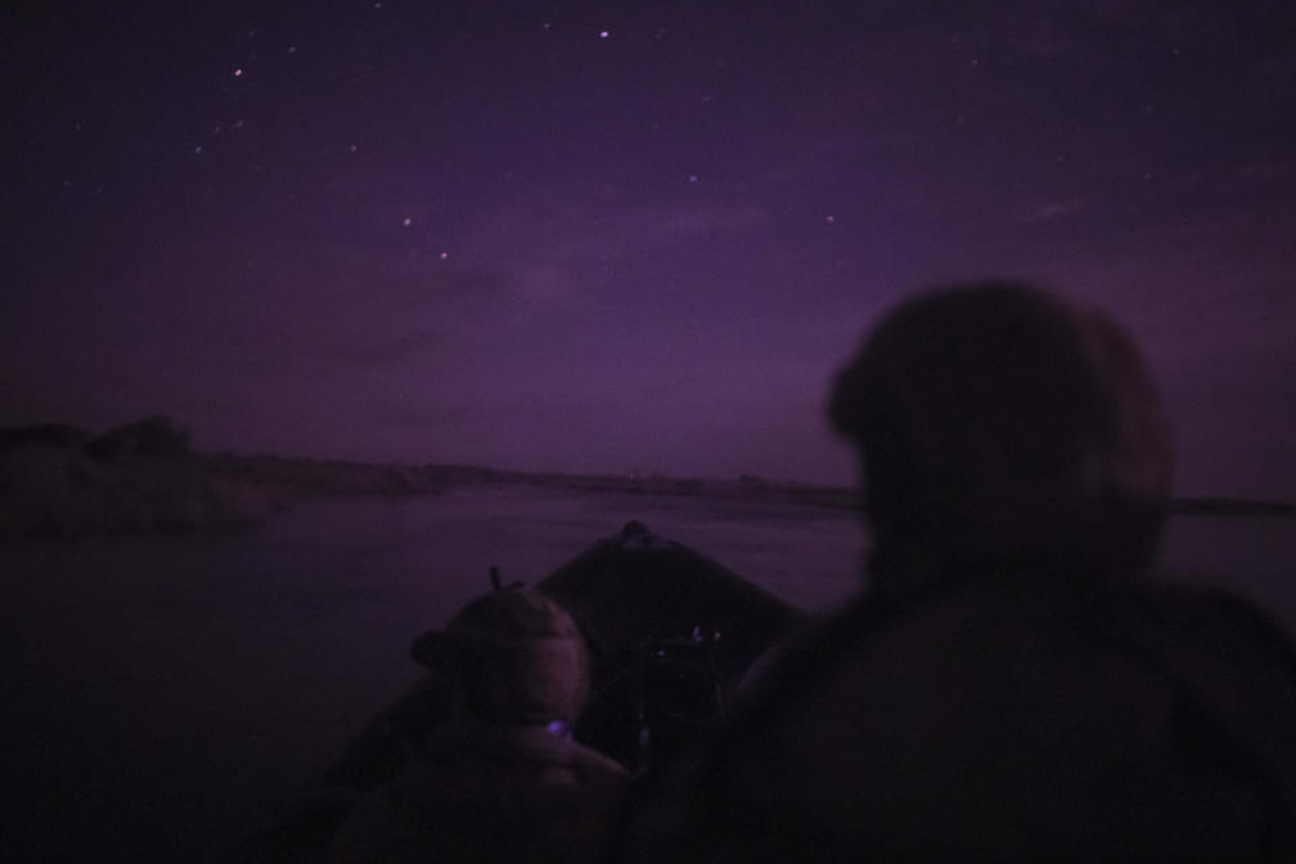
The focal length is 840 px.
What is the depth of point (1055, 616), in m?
0.666
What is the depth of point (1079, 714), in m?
0.651
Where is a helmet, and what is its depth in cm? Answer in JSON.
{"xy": [519, 658], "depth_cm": 128.3}
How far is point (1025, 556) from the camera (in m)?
0.701
